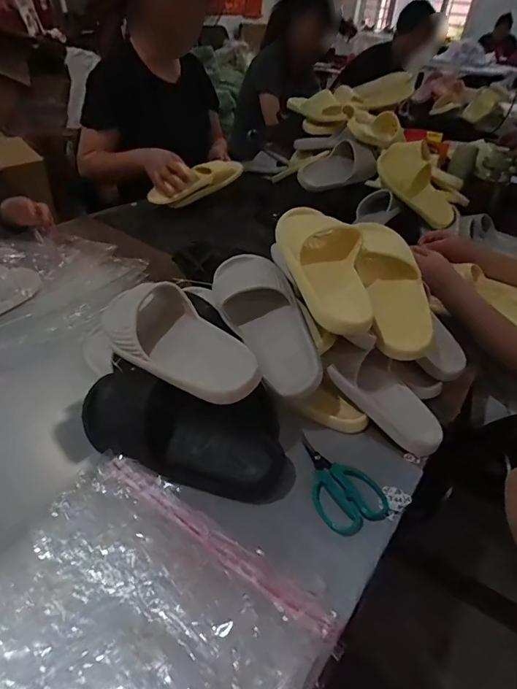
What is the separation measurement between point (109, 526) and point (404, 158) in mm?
1152

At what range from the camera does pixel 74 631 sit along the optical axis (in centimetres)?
37.3

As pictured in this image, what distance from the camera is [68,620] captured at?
0.378 metres

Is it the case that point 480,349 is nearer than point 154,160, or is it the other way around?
point 480,349

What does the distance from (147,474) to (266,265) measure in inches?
13.92

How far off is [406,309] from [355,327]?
182 mm

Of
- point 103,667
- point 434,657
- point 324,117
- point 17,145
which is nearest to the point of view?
point 103,667

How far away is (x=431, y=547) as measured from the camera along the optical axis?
1.139m

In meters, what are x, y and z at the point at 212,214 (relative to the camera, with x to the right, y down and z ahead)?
(-0.134, -0.377, 1.194)

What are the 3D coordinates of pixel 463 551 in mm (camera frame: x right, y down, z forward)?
(538, 544, 1084)

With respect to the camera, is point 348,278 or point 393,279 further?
point 393,279

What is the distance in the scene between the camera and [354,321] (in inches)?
19.90

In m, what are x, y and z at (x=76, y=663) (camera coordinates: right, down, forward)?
(-0.158, 0.276, 0.357)

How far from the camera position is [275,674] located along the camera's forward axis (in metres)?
0.352

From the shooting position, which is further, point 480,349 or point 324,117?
point 324,117

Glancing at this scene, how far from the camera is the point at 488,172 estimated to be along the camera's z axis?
1.278 m

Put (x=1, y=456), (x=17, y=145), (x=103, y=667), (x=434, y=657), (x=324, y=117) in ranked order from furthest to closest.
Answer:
(x=17, y=145)
(x=324, y=117)
(x=434, y=657)
(x=1, y=456)
(x=103, y=667)

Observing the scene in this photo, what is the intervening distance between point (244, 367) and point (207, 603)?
0.768 ft

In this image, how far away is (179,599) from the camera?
0.395m

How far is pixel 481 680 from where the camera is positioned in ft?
3.301

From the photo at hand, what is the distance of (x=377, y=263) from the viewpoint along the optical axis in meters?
0.626

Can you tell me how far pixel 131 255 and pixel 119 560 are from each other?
2.182ft

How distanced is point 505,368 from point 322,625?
62.1 cm
